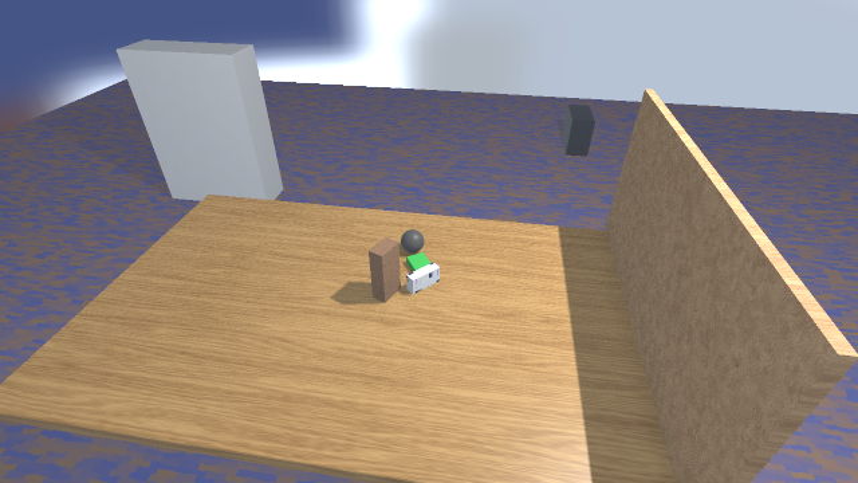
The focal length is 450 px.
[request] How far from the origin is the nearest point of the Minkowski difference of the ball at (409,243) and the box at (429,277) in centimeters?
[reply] Roughly 9.2 cm
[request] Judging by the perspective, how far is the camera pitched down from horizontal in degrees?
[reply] Roughly 36°
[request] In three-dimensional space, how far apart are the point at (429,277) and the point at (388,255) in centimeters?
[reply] Roughly 15.0 cm
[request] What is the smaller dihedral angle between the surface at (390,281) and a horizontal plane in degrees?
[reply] Roughly 90°
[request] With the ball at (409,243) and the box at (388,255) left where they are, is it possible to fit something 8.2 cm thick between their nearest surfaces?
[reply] Yes
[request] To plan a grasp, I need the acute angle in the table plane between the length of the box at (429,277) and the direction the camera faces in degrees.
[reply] Roughly 52°
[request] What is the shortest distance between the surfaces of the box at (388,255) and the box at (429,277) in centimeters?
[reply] Roughly 1.6 cm
